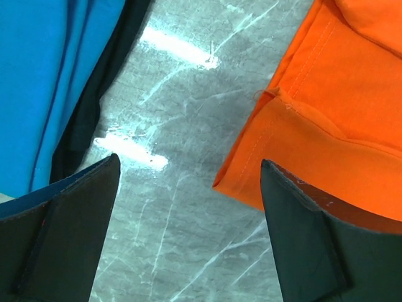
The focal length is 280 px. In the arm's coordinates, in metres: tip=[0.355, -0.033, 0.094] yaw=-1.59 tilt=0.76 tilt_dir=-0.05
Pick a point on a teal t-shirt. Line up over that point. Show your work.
Teal t-shirt: pixel (21, 65)
Spot straight below the gripper: (191, 139)
Offset right in the picture: about -0.108 m
Offset up in the picture: about 0.055 m
Picture right, in the arm's axes = (cos(yaw), sin(yaw)) = (cos(-1.59), sin(-1.59)) = (-0.019, -1.000)
Picture up, in the arm's axes = (-sin(yaw), cos(yaw)) = (1.000, -0.019)
Move = offset right * picture right + offset up * picture up = -0.108 * (-0.019, -1.000) + 0.055 * (1.000, -0.019) = (0.057, 0.107) m
Target = tip + move = (0.355, -0.033) + (0.057, 0.107) = (0.412, 0.074) m
Length of the move = sqrt(0.057^2 + 0.107^2) = 0.121 m
Lined up before the move (within 0.02 m)? 0.121 >= 0.02, so no
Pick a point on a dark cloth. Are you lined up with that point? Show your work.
Dark cloth: pixel (108, 65)
Spot straight below the gripper: (191, 139)
Offset right in the picture: about -0.062 m
Offset up in the picture: about 0.058 m
Picture right, in the arm's axes = (cos(yaw), sin(yaw)) = (cos(-1.59), sin(-1.59)) = (-0.019, -1.000)
Picture up, in the arm's axes = (-sin(yaw), cos(yaw)) = (1.000, -0.019)
Move = offset right * picture right + offset up * picture up = -0.062 * (-0.019, -1.000) + 0.058 * (1.000, -0.019) = (0.059, 0.061) m
Target = tip + move = (0.355, -0.033) + (0.059, 0.061) = (0.414, 0.028) m
Length of the move = sqrt(0.059^2 + 0.061^2) = 0.085 m
Lined up (within 0.02 m)? 0.085 >= 0.02, so no
